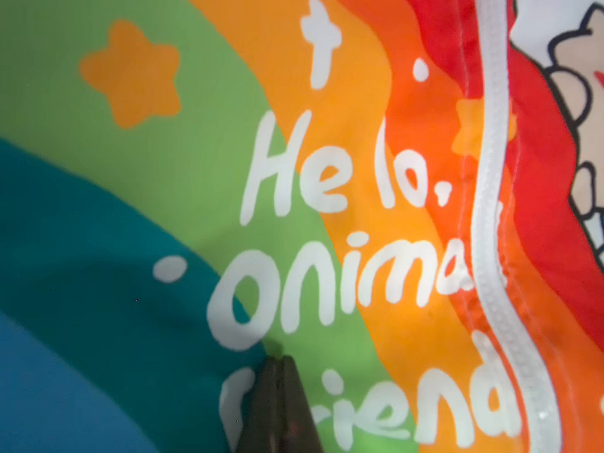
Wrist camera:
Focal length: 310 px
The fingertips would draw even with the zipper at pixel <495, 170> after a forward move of 4.0 centimeters.
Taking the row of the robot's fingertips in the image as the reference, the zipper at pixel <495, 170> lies above it.
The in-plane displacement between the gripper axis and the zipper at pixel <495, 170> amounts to 7.7 centimeters right and 4.8 centimeters up.
